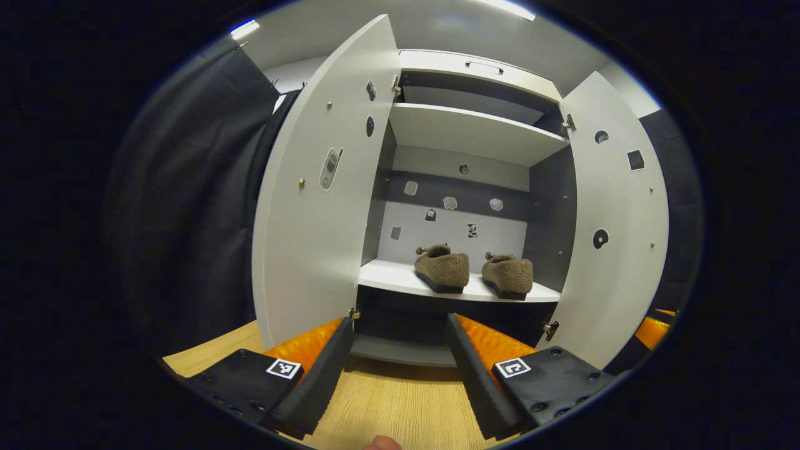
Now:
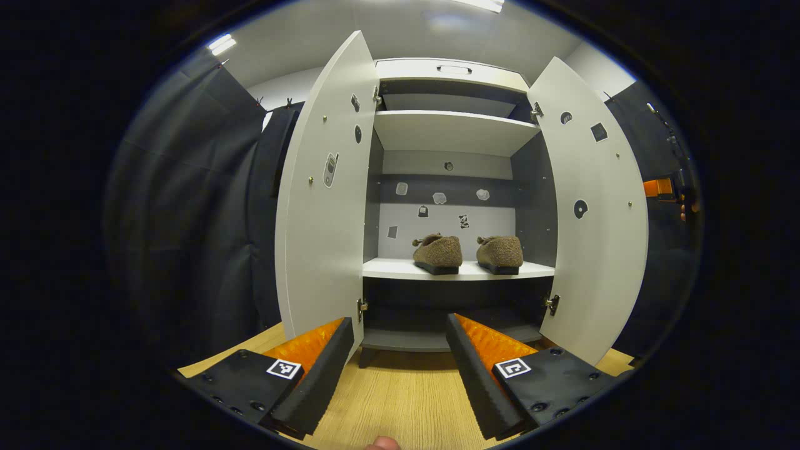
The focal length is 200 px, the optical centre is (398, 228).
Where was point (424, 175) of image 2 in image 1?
[437, 176]
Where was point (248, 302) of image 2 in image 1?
[239, 289]
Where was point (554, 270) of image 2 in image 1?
[560, 296]
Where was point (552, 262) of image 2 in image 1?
[559, 287]
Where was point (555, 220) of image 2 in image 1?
[571, 245]
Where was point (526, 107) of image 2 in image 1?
[557, 117]
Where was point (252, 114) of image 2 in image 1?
[265, 96]
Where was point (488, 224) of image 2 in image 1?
[497, 237]
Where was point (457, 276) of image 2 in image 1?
[460, 295]
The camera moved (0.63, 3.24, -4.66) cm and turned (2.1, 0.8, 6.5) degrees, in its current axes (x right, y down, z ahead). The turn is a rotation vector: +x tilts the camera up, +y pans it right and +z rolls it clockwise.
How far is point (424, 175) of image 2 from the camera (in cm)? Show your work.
In image 1: (437, 176)
Lens distortion: too large to triangulate
Estimated depth ≈ 68.2 cm
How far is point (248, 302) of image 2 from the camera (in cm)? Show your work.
In image 1: (239, 289)
Lens distortion: too large to triangulate
Estimated depth ≈ 74.5 cm
